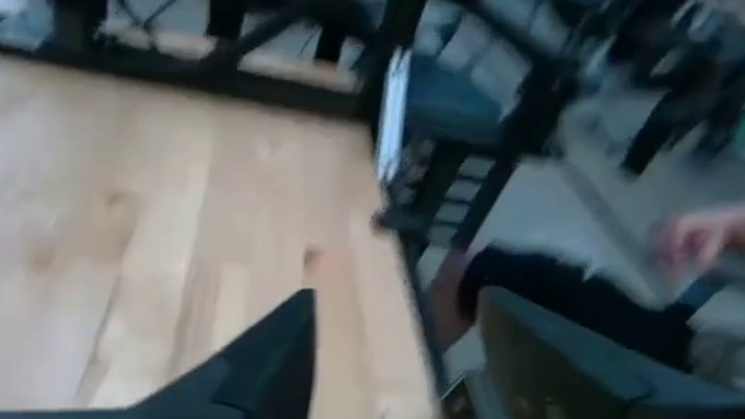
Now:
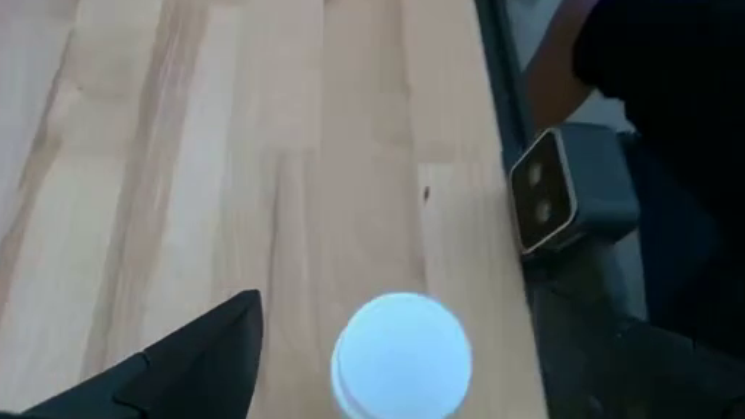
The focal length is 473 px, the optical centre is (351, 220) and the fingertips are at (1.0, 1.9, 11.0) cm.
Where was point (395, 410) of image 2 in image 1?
out of view
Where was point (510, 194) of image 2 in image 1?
[443, 415]
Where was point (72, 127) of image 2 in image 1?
[119, 352]
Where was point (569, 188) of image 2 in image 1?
[481, 415]
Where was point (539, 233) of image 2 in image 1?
out of view
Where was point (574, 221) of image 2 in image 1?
out of view
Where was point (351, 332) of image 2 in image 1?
out of view
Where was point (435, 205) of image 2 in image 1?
out of view
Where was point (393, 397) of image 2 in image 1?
out of view
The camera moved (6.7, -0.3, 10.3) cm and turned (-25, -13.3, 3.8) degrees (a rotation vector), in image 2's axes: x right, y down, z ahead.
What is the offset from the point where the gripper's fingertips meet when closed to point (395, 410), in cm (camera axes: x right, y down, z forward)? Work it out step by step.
In image 1: out of view, so can't triangulate
Estimated depth ≈ 11.9 cm
Right of the camera = (x − centre x) × depth ÷ focal length = (395 − 351) × 11.9 ÷ 473 = 1.1 cm
Down from the camera = (y − centre y) × depth ÷ focal length = (410 − 220) × 11.9 ÷ 473 = 4.8 cm
Offset = (right, down, depth) − fingertips = (1.1, 4.8, 11.9) − (1.0, 1.9, 11.0) = (0.1, 2.9, 0.9) cm
Would the fingertips close on that exact spot? no
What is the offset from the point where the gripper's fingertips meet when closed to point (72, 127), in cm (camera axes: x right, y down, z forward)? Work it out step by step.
In image 1: (119, 352)
Lens distortion: small
Without the rotation = (119, 352) rotated by (25, 13.3, -3.8) degrees = (250, 149)
Parallax in x = 250 − 72 = 178 px
Pixels from centre = 250 − 351 = -101 px
Depth = (focal length × move right − pixels from centre × move ahead) ÷ parallax = (473 × 6.7 − (-101) × 10.3) ÷ 178 = (3169.1 − (-1040.3)) ÷ 178 = 4209.4 ÷ 178 = 23.6 cm
Right of the camera ≈ -14.1 cm
Down from the camera ≈ -4.7 cm
Offset = (right, down, depth) − fingertips = (-14.1, -4.7, 23.6) − (1.0, 1.9, 11.0) = (-15.1, -6.6, 12.6) cm
Would the fingertips close on that exact spot? no
